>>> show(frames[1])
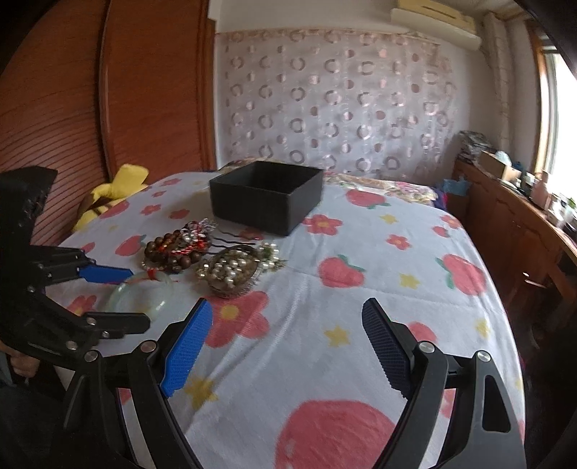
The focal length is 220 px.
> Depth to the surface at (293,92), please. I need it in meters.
Close to 1.75 m.
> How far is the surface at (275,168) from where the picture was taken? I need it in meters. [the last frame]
Close to 0.37 m.
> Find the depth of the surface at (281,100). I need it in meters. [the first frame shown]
I'd estimate 1.82 m.
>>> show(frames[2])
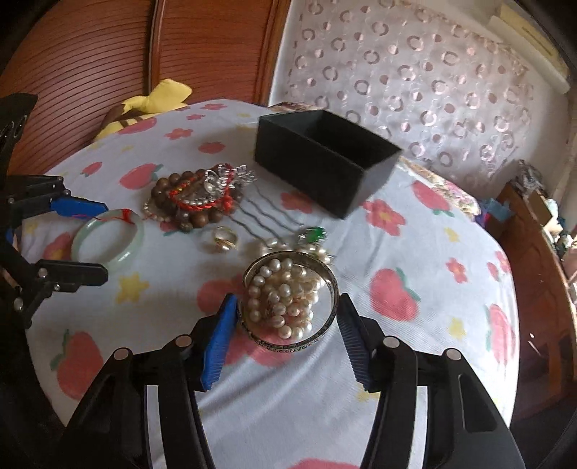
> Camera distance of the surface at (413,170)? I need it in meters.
Close to 1.03 m.
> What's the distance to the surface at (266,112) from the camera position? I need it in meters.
I'd say 0.38 m.
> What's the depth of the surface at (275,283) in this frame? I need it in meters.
Estimated at 0.13 m.
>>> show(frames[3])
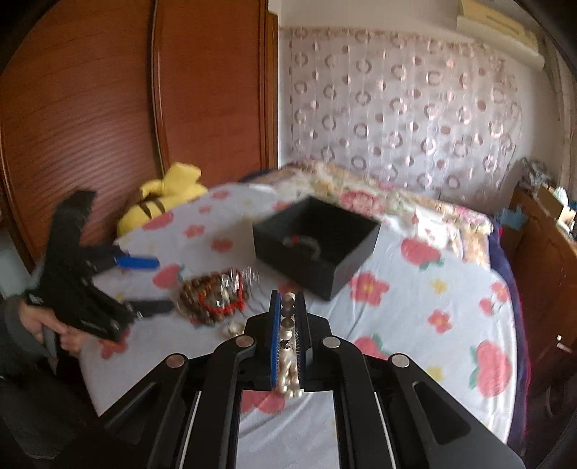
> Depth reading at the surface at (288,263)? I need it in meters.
Somewhere near 0.27 m.
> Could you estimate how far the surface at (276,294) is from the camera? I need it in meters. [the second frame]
Depth: 0.13 m.
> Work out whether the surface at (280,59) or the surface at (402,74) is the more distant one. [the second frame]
The more distant is the surface at (280,59).
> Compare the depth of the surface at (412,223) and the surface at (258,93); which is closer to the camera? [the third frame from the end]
I'd say the surface at (412,223).
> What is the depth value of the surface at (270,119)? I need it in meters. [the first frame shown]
Roughly 1.95 m.
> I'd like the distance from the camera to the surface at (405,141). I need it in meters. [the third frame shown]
Estimated at 1.62 m.
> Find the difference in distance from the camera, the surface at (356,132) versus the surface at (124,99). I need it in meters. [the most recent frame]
The surface at (356,132) is farther by 1.28 m.
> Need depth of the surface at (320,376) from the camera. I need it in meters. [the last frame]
Roughly 0.07 m from the viewpoint.
